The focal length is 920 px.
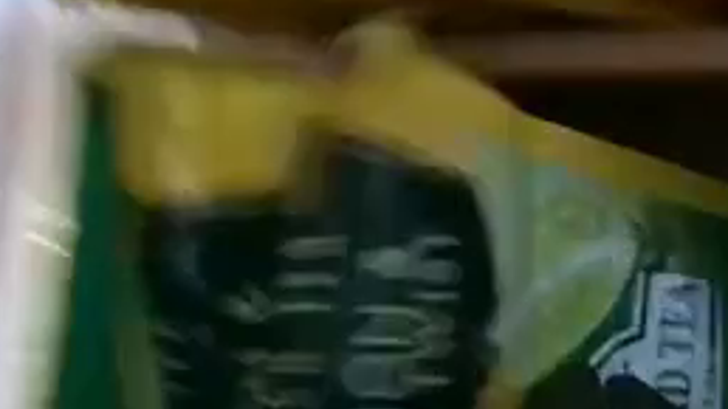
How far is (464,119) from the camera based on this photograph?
0.118 meters

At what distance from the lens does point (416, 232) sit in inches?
4.54

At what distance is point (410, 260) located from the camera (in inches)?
4.52

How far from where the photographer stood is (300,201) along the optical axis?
0.117 m

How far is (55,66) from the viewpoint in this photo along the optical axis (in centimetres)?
19.0

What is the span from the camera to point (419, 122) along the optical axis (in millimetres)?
118

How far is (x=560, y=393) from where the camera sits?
0.315ft

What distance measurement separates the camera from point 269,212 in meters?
0.117

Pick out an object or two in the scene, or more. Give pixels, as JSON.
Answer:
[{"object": "yellow-green sachet", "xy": [382, 348]}]
